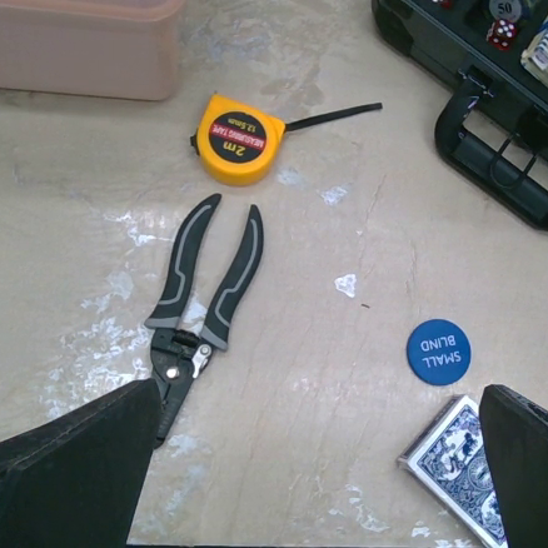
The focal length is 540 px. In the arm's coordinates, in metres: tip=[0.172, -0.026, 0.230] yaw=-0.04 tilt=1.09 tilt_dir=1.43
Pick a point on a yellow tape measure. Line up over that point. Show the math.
Yellow tape measure: pixel (238, 138)
Spot straight below the gripper: (266, 417)
Gap right in the image ≈ -0.030 m
Gap up in the image ≈ 0.192 m
Image right, in the arm's axes = (cos(yaw), sin(yaw)) = (cos(-0.04), sin(-0.04)) = (0.999, -0.040)
Image up, in the arm's axes = (-sin(yaw), cos(yaw)) = (0.040, 0.999)
Move = gap right · image right + gap up · image up = -0.030 · (0.999, -0.040) + 0.192 · (0.040, 0.999) = (-0.022, 0.193) m
Goal = tip + move = (0.172, -0.026) + (-0.022, 0.193) = (0.150, 0.167) m
Length of the move = √((-0.022)² + 0.193²) = 0.194 m
Lined up before the move (within 0.02 m)? 0.194 ≥ 0.02, so no
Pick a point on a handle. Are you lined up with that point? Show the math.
Handle: pixel (248, 255)
Spot straight below the gripper: (266, 417)
Gap right in the image ≈ -0.018 m
Gap up in the image ≈ 0.108 m
Image right, in the arm's axes = (cos(yaw), sin(yaw)) = (cos(-0.04), sin(-0.04)) = (0.999, -0.040)
Image up, in the arm's axes = (-sin(yaw), cos(yaw)) = (0.040, 0.999)
Move = gap right · image right + gap up · image up = -0.018 · (0.999, -0.040) + 0.108 · (0.040, 0.999) = (-0.014, 0.109) m
Goal = tip + move = (0.172, -0.026) + (-0.014, 0.109) = (0.158, 0.083) m
Length of the move = √((-0.014)² + 0.109²) = 0.110 m
Lined up (within 0.02 m)? 0.110 ≥ 0.02, so no
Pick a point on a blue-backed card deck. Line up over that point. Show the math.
Blue-backed card deck: pixel (443, 457)
Spot straight below the gripper: (266, 417)
Gap right in the image ≈ 0.119 m
Gap up in the image ≈ -0.025 m
Image right, in the arm's axes = (cos(yaw), sin(yaw)) = (cos(-0.04), sin(-0.04)) = (0.999, -0.040)
Image up, in the arm's axes = (-sin(yaw), cos(yaw)) = (0.040, 0.999)
Move = gap right · image right + gap up · image up = 0.119 · (0.999, -0.040) + (-0.025) · (0.040, 0.999) = (0.118, -0.030) m
Goal = tip + move = (0.172, -0.026) + (0.118, -0.030) = (0.290, -0.056) m
Length of the move = √(0.118² + (-0.030)²) = 0.122 m
Lined up before the move (within 0.02 m)? 0.122 ≥ 0.02, so no
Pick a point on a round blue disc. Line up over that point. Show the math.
Round blue disc: pixel (437, 347)
Spot straight below the gripper: (266, 417)
Gap right in the image ≈ 0.122 m
Gap up in the image ≈ 0.053 m
Image right, in the arm's axes = (cos(yaw), sin(yaw)) = (cos(-0.04), sin(-0.04)) = (0.999, -0.040)
Image up, in the arm's axes = (-sin(yaw), cos(yaw)) = (0.040, 0.999)
Move = gap right · image right + gap up · image up = 0.122 · (0.999, -0.040) + 0.053 · (0.040, 0.999) = (0.124, 0.048) m
Goal = tip + move = (0.172, -0.026) + (0.124, 0.048) = (0.296, 0.022) m
Length of the move = √(0.124² + 0.048²) = 0.133 m
Lined up before the move (within 0.02 m)? 0.133 ≥ 0.02, so no
